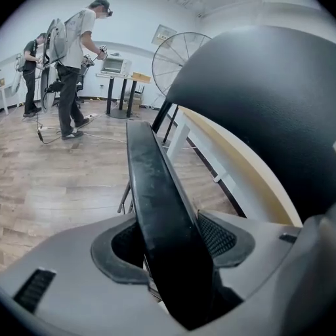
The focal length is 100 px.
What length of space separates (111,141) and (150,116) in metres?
1.454

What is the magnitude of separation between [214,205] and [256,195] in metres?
1.025

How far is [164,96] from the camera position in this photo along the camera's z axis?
2531 millimetres

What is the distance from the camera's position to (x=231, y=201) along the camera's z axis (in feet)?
3.873

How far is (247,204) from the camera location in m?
0.988

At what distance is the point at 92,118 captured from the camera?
140.8 cm

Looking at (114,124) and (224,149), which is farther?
(114,124)

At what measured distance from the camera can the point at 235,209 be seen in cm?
111.8

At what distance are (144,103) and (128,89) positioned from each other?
0.614 metres

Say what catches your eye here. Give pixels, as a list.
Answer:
- chair (274, 106)

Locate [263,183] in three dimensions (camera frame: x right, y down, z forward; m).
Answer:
(0.206, 0.035, 0.160)

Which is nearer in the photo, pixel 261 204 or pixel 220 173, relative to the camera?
pixel 261 204

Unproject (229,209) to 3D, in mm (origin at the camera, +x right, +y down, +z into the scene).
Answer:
(792, 542, 1104)

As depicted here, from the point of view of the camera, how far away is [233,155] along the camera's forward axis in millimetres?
226

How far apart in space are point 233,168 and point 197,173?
3.755ft

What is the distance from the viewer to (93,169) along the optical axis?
852mm

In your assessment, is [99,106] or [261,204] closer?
[261,204]

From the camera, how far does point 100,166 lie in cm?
90.9
